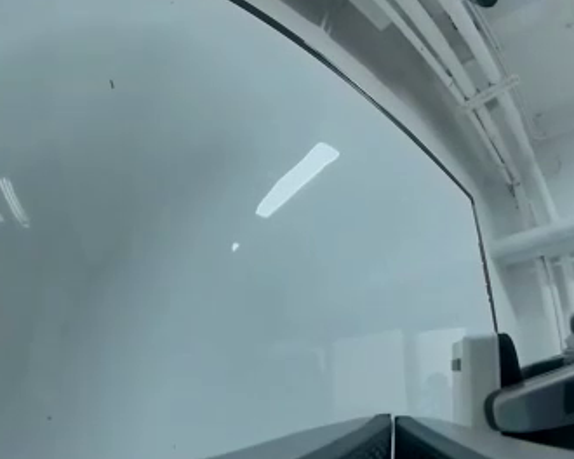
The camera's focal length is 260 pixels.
**Question:** What's the camera depth reading for the spot at x=190, y=284?
**Answer:** 212 millimeters.

**Question:** Please tell me the depth of the spot at x=413, y=298 as seen from the camera.
**Answer:** 345 millimeters.

**Question:** Estimate the distance from the camera to the spot at x=442, y=157.
**Answer:** 1510 millimeters.

**Question:** Which of the spot at x=367, y=263 and the spot at x=153, y=348 is the camera farther from?
**Answer:** The spot at x=367, y=263.

**Question:** Which is nearest the camera out of the spot at x=159, y=249 and the spot at x=427, y=99?
**Answer:** The spot at x=159, y=249.

